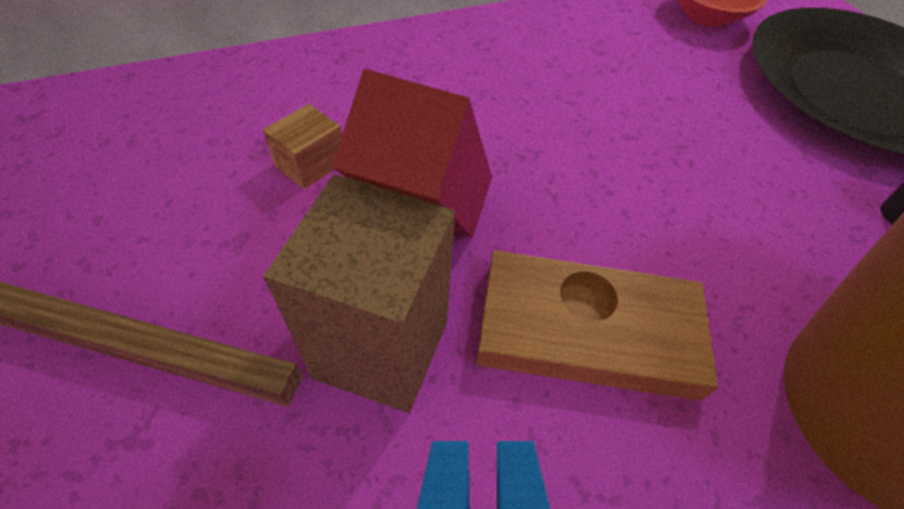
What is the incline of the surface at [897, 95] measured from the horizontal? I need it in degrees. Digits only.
0
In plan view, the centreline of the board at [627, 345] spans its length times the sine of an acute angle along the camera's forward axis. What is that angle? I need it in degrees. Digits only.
9
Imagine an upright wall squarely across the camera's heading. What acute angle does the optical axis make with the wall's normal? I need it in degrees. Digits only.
54
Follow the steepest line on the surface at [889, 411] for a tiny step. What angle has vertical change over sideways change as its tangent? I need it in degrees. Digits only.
83
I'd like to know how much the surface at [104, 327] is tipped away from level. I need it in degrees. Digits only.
0
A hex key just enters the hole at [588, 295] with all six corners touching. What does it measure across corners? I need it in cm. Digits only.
3.3
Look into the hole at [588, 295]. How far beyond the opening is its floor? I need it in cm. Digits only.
1.4
